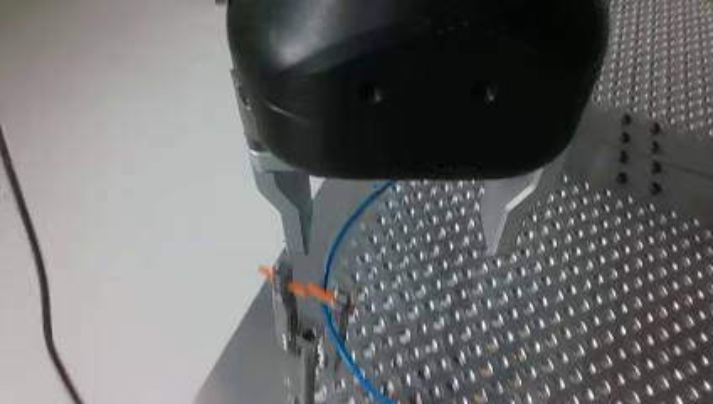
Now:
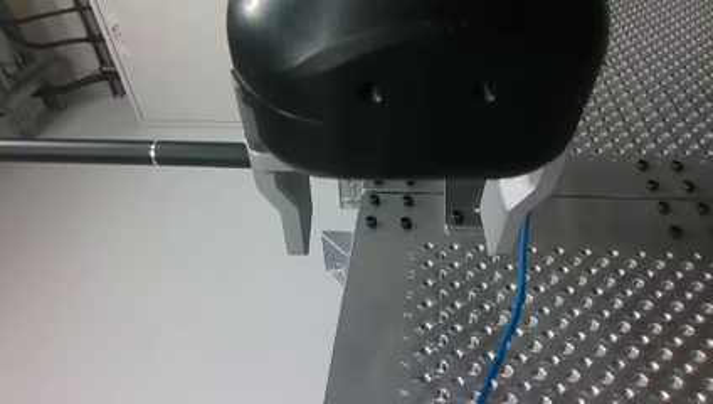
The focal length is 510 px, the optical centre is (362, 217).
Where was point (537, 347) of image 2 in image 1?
[471, 225]
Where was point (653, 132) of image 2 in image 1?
[653, 97]
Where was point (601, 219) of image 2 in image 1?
[568, 152]
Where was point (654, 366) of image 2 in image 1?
[551, 260]
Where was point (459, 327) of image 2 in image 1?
[420, 195]
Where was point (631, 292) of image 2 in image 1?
[562, 209]
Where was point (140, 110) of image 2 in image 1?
out of view
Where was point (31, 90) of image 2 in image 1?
out of view
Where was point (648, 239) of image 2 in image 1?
[597, 177]
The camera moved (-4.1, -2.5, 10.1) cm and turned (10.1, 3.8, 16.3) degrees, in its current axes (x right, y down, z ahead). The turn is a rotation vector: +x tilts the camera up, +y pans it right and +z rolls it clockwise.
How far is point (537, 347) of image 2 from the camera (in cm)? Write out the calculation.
In image 1: (471, 225)
Lens distortion: small
Without the rotation = (471, 225) rotated by (-10.1, -3.8, -16.3) degrees = (448, 288)
Parallax in x = 448 - 537 = -89 px
Pixels from centre = 448 - 362 = 86 px
Depth = (focal length * move right - pixels from centre * move ahead) / parallax = (510 * (-4.1) - 86 * 10.1) / (-89) = (-2091 - 868.6) / (-89) = -2959.6 / (-89) = 33.3 cm
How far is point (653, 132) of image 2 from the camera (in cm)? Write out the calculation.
In image 1: (653, 97)
Lens distortion: small
Without the rotation = (653, 97) rotated by (-10.1, -3.8, -16.3) degrees = (571, 124)
Parallax in x = 571 - 653 = -82 px
Pixels from centre = 571 - 362 = 209 px
Depth = (focal length * move right - pixels from centre * move ahead) / parallax = (510 * (-4.1) - 209 * 10.1) / (-82) = (-2091 - 2110.9) / (-82) = -4201.9 / (-82) = 51.2 cm
